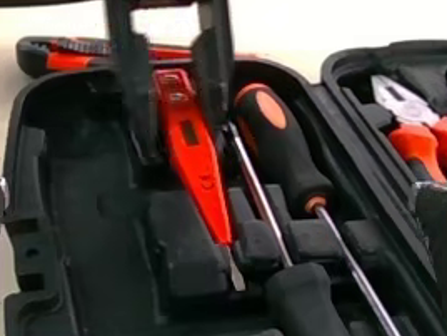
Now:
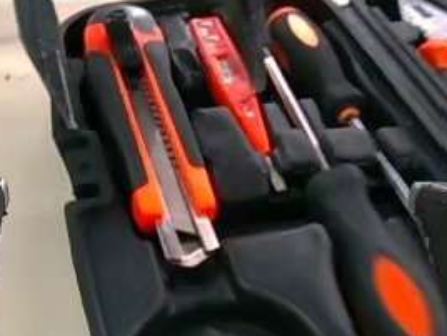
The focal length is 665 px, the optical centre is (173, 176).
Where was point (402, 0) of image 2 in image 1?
[375, 81]
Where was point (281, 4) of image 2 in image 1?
[250, 79]
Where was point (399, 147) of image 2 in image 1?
[365, 244]
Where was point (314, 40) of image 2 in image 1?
[282, 121]
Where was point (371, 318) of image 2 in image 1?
out of view
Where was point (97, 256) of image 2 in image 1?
out of view
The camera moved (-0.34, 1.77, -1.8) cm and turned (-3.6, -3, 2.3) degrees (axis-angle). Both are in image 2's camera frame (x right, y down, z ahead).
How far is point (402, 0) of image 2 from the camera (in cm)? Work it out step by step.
Same point in image 1: (375, 81)
Lens distortion: small
Corrected for the turn = (375, 81) rotated by (3.6, 3, -2.3) degrees = (411, 27)
Shift in y = 27 - 0 = 27 px
Pixels from centre = 27 - 176 = -149 px
Depth = (focal length * move down - pixels from centre * move ahead) / shift = (665 * 1.77 - (-149) * (-1.8)) / 27 = (1177.05 - 268.2) / 27 = 908.85 / 27 = 33.7 cm
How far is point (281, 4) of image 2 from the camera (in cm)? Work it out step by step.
Same point in image 1: (250, 79)
Lens distortion: small
Corrected for the turn = (250, 79) rotated by (3.6, 3, -2.3) degrees = (282, 31)
Shift in y = 31 - 4 = 27 px
Pixels from centre = 31 - 176 = -145 px
Depth = (focal length * move down - pixels from centre * move ahead) / shift = (665 * 1.77 - (-145) * (-1.8)) / 27 = (1177.05 - 261) / 27 = 916.05 / 27 = 33.9 cm
